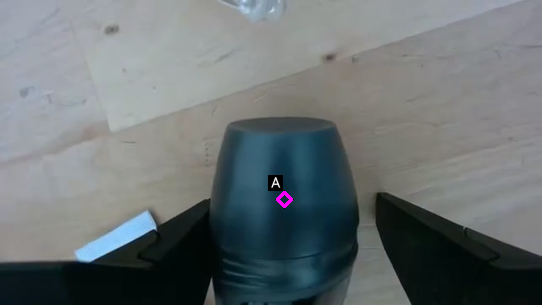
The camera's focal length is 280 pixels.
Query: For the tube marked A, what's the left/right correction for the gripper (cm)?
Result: Left 0.7 centimeters
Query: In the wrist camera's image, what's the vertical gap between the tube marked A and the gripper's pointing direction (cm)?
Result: Up 1.9 centimeters
